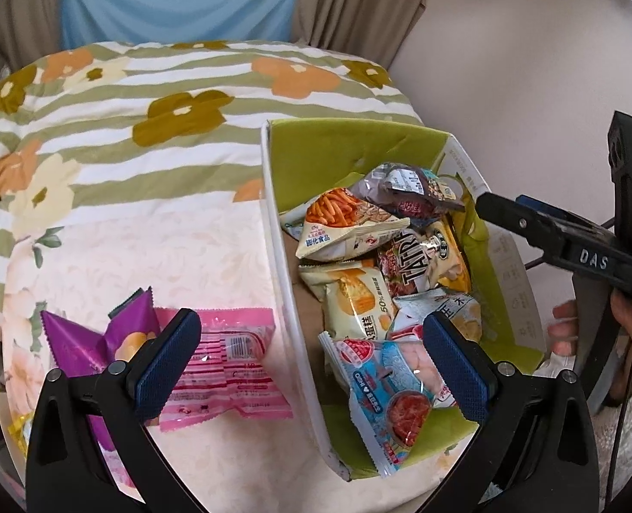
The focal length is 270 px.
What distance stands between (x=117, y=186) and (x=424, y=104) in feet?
3.857

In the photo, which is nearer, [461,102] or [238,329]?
[238,329]

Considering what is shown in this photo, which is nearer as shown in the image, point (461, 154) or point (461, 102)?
point (461, 154)

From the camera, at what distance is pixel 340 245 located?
245mm

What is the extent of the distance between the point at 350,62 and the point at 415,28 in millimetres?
413

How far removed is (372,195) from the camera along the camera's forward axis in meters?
0.262

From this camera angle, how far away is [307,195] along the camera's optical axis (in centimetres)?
32.1

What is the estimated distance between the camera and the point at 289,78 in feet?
2.293

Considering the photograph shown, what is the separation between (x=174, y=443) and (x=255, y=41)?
1299 millimetres

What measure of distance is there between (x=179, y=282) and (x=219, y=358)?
0.384ft

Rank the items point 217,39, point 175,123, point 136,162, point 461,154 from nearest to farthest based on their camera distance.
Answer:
point 461,154 → point 136,162 → point 175,123 → point 217,39

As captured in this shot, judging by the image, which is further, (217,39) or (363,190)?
(217,39)

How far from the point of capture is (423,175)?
0.871ft

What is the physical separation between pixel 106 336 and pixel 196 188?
41.2 cm

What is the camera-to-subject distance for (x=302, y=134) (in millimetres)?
245

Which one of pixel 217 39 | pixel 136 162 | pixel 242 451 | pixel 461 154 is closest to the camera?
pixel 242 451

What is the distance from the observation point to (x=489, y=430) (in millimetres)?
45

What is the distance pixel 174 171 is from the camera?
1.631 ft

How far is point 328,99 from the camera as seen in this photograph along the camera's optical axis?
0.741 metres

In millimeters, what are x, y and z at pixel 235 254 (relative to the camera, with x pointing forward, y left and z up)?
(296, 92, 2)

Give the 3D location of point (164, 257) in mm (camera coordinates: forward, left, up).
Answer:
(270, 174, -3)

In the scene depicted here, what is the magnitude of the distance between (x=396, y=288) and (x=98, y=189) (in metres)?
0.637

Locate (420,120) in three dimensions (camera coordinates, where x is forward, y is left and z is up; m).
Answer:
(0.818, -0.382, 0.485)
